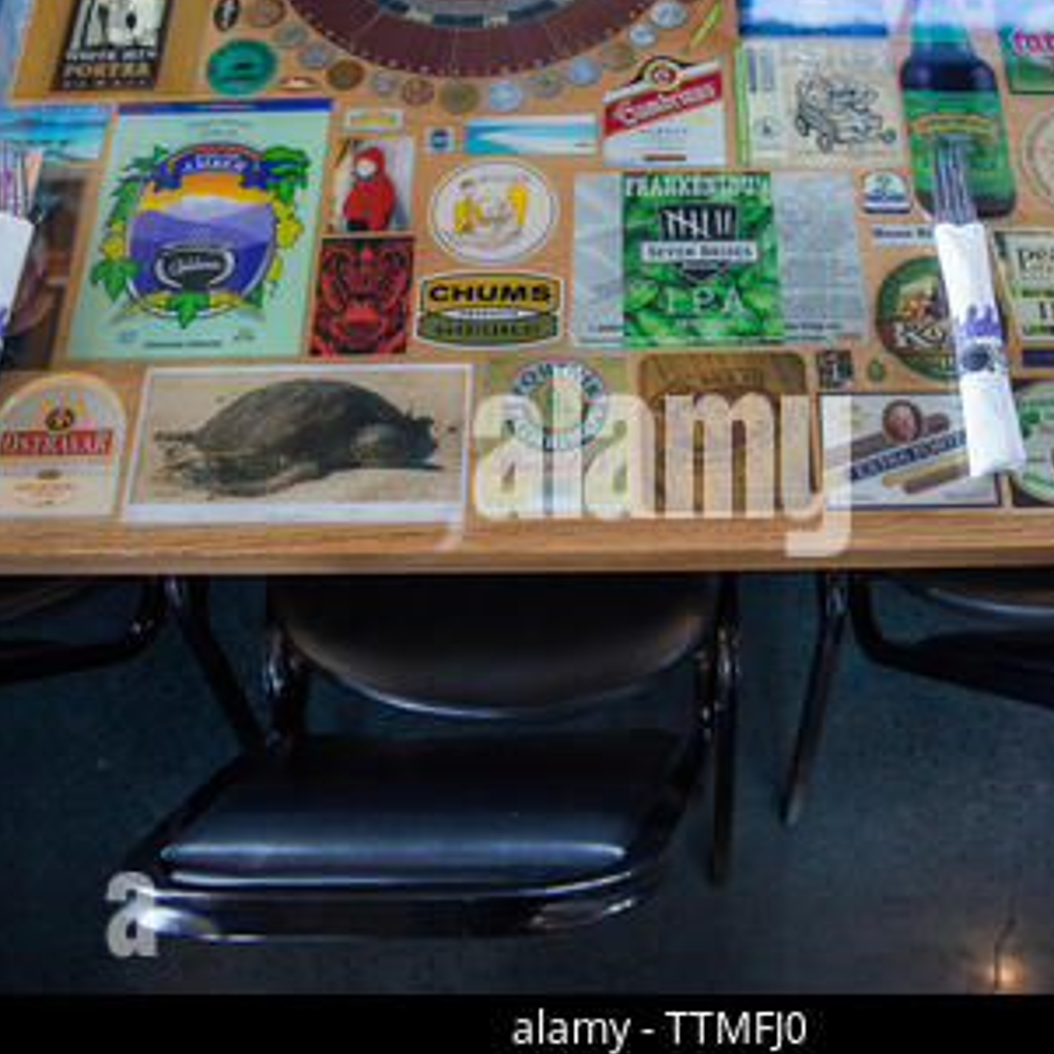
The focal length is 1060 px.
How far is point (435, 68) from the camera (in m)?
0.68
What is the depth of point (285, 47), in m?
0.68
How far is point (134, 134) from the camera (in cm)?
65.6
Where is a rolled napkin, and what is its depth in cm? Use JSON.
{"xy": [975, 323], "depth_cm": 59.6}
